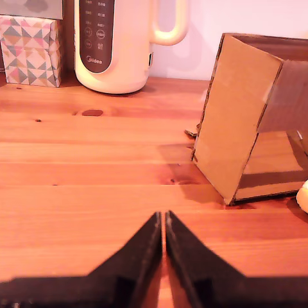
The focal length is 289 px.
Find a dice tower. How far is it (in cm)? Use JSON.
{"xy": [236, 122], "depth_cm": 30.2}
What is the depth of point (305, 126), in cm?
29.9
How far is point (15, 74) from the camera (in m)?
0.555
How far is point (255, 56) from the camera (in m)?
0.266
